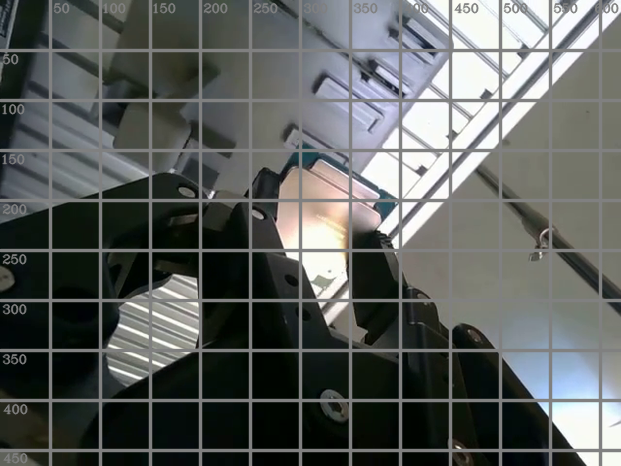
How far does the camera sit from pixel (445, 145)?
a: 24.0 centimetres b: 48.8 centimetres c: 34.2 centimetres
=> c
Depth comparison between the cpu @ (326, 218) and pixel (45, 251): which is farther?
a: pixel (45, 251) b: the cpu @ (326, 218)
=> b
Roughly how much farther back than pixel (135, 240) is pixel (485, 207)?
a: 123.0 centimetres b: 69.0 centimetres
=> a
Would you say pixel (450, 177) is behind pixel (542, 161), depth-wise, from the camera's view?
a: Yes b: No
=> b
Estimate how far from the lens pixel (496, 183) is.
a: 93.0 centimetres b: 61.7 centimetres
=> b
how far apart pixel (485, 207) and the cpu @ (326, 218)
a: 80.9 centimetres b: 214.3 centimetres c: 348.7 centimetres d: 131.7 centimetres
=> d
